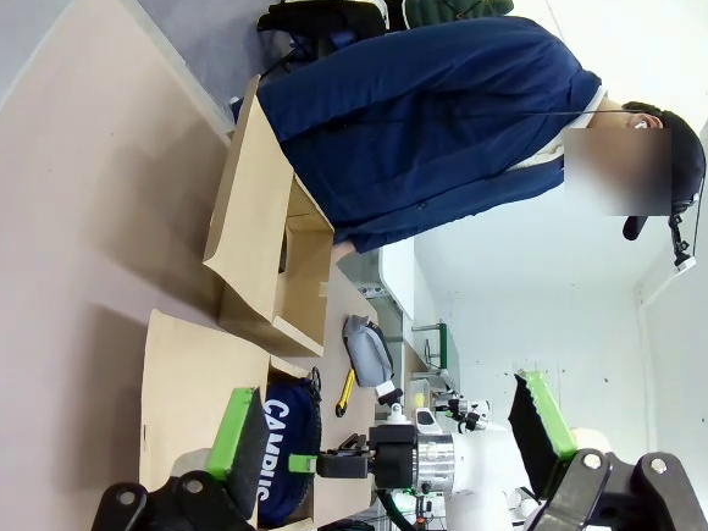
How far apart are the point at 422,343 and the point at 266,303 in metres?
2.016

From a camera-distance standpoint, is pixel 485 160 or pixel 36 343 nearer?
pixel 36 343

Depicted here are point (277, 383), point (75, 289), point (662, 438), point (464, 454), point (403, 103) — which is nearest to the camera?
point (75, 289)

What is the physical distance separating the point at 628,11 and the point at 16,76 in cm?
290.1

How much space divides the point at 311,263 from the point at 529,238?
113.03 inches

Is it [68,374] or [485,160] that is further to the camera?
[485,160]

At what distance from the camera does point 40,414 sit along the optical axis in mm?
302

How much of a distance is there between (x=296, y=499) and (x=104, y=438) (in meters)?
0.299

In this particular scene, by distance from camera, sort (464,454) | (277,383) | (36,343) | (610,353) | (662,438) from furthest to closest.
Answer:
1. (610,353)
2. (662,438)
3. (277,383)
4. (464,454)
5. (36,343)

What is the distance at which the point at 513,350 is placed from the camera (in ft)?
11.040

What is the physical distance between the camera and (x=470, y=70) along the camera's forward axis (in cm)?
67.8

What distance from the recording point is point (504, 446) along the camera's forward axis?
0.550 metres

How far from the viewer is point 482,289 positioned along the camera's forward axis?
3.734 metres

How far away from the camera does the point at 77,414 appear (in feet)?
1.126

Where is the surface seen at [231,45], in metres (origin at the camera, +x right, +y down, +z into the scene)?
(-0.611, -1.088, 1.956)

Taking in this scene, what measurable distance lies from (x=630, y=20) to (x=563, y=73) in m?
2.191

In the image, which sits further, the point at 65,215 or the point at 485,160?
the point at 485,160

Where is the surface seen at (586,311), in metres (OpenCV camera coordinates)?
(1.916, 0.375, 3.299)

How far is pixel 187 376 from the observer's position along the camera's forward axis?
1.315 feet

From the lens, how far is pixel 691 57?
195.7cm

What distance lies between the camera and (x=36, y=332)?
31.3 cm

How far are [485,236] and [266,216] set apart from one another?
9.966 feet

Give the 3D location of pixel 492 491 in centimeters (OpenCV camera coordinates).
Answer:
(18.9, 31.0, 53.3)
